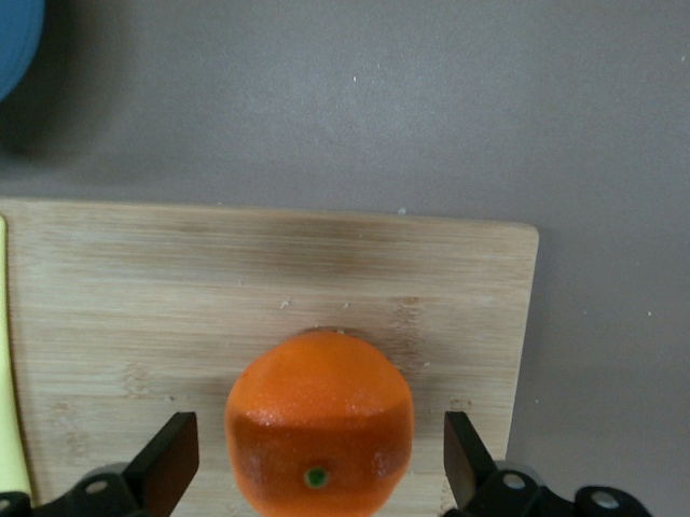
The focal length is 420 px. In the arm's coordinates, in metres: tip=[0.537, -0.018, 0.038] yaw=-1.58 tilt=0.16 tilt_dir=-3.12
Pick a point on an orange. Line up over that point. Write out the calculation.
Orange: at (319, 415)
Spot straight below the gripper: (322, 420)
Offset right in the image ≈ 0.001 m
Offset up in the image ≈ 0.015 m
Image right, in the arm's axes = (cos(yaw), sin(yaw)) = (cos(-1.58), sin(-1.58)) = (-0.009, -1.000)
Image up, in the arm's axes = (-sin(yaw), cos(yaw)) = (1.000, -0.009)
Move = offset right × image right + offset up × image up = 0.001 × (-0.009, -1.000) + 0.015 × (1.000, -0.009) = (0.015, -0.001) m
New position = tip + move = (0.537, -0.018) + (0.015, -0.001) = (0.552, -0.019) m
Distance to move = √(0.015² + (-0.001)²) = 0.015 m
Lined up before the move (within 0.02 m)? 0.015 < 0.02, so yes
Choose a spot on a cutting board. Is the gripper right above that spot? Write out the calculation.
Cutting board: at (142, 304)
Spot straight below the gripper: (322, 420)
Offset right in the image ≈ -0.080 m
Offset up in the image ≈ 0.039 m
Image right, in the arm's axes = (cos(yaw), sin(yaw)) = (cos(-1.58), sin(-1.58)) = (-0.009, -1.000)
Image up, in the arm's axes = (-sin(yaw), cos(yaw)) = (1.000, -0.009)
Move = offset right × image right + offset up × image up = -0.080 × (-0.009, -1.000) + 0.039 × (1.000, -0.009) = (0.040, 0.080) m
New position = tip + move = (0.537, -0.018) + (0.040, 0.080) = (0.577, 0.062) m
Distance to move = √(0.040² + 0.080²) = 0.089 m
Lined up (within 0.02 m)? 0.089 ≥ 0.02, so no
